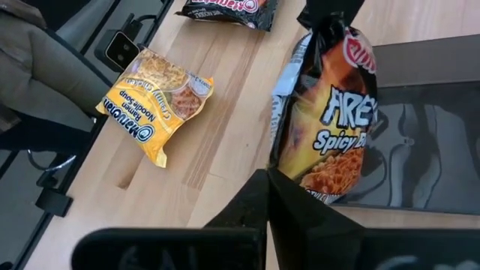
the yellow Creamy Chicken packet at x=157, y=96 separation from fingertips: 220 millimeters
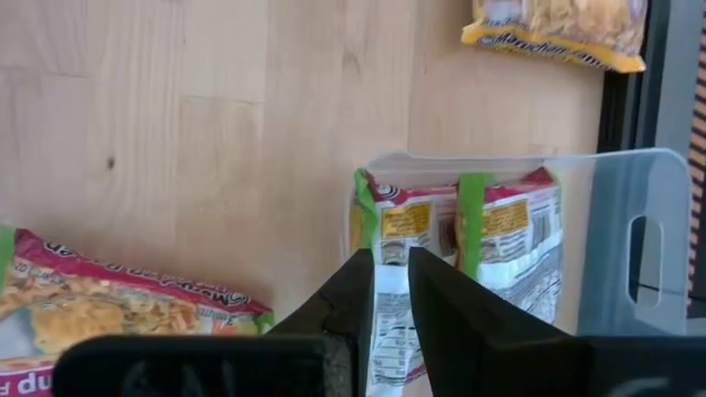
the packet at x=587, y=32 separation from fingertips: 221 millimeters
